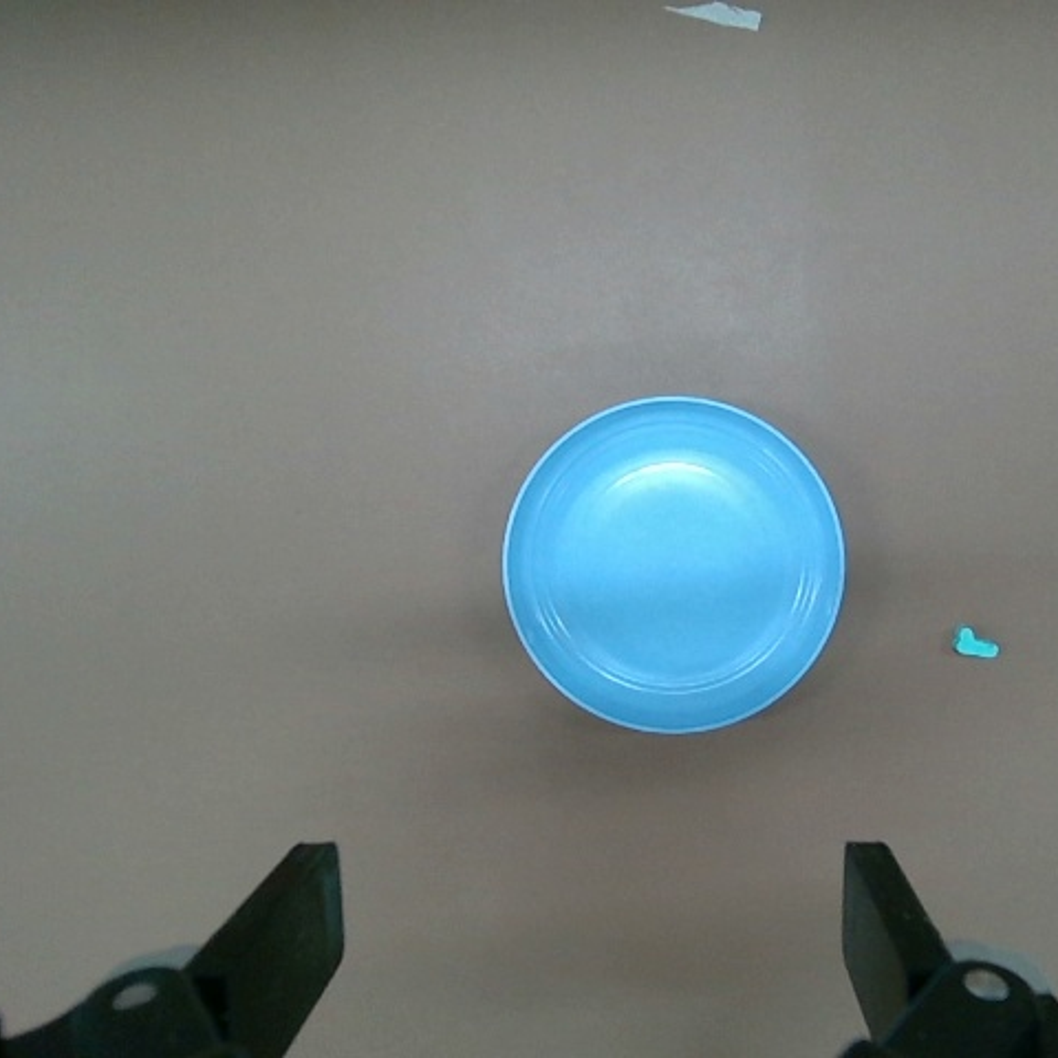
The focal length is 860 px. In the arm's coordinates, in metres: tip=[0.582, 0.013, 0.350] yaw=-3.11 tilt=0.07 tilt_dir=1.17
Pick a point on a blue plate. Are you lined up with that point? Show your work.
Blue plate: at (673, 538)
Spot straight below the gripper: (648, 553)
Gap right in the image ≈ 0.014 m
Gap up in the image ≈ 0.008 m
Image right, in the arm's axes = (cos(yaw), sin(yaw)) = (cos(-3.11), sin(-3.11)) = (-1.000, -0.032)
Image up, in the arm's axes = (-sin(yaw), cos(yaw)) = (0.032, -1.000)
Move = gap right × image right + gap up × image up = 0.014 × (-1.000, -0.032) + 0.008 × (0.032, -1.000) = (-0.014, -0.008) m
New position = tip + move = (0.582, 0.013) + (-0.014, -0.008) = (0.568, 0.005) m
Distance to move = √((-0.014)² + (-0.008)²) = 0.016 m
Lined up (within 0.02 m)? 0.016 < 0.02, so yes
